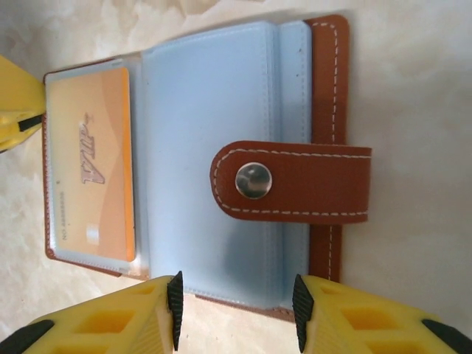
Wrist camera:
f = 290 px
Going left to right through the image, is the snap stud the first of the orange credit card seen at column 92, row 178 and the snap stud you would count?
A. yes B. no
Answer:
B
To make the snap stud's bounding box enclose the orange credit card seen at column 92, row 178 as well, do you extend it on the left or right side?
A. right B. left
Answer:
B
